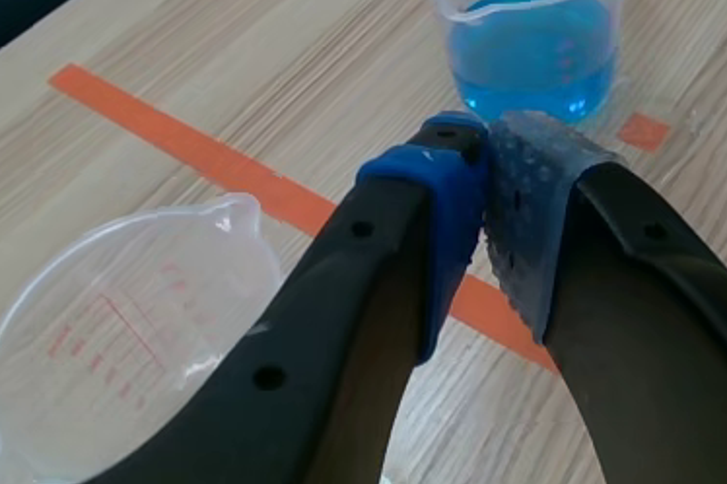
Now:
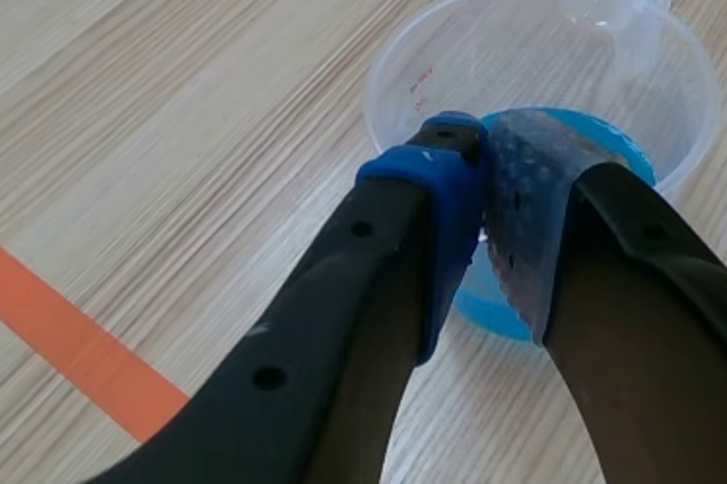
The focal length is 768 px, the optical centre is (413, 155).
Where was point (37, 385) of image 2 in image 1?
[188, 182]
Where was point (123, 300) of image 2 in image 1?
[244, 131]
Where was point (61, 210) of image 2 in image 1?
[195, 83]
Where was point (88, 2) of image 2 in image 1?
out of view
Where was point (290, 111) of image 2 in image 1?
[358, 14]
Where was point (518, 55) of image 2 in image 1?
out of view
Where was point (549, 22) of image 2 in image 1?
out of view
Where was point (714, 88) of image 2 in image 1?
out of view
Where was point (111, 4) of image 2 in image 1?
out of view
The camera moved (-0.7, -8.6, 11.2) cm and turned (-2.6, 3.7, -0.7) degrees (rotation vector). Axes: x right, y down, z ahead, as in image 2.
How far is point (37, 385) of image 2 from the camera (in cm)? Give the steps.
In image 1: (188, 182)
Lens distortion: small
With the camera's turn undone = (188, 182) rotated by (2.6, -3.7, 0.7) degrees = (133, 144)
Disparity in y = 144 - 385 = -241 px
Pixels from centre = 144 - 155 = -11 px
Depth = (focal length * move down - pixels from centre * move ahead) / disparity = (768 * (-8.6) - (-11) * 11.2) / (-241) = (-6604.8 - (-123.2)) / (-241) = -6481.6 / (-241) = 26.9 cm
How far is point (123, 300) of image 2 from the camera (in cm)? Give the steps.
In image 1: (244, 131)
Lens distortion: small
With the camera's turn undone = (244, 131) rotated by (2.6, -3.7, 0.7) degrees = (191, 93)
Disparity in y = 93 - 300 = -207 px
Pixels from centre = 93 - 155 = -62 px
Depth = (focal length * move down - pixels from centre * move ahead) / disparity = (768 * (-8.6) - (-62) * 11.2) / (-207) = (-6604.8 - (-694.4)) / (-207) = -5910.4 / (-207) = 28.6 cm
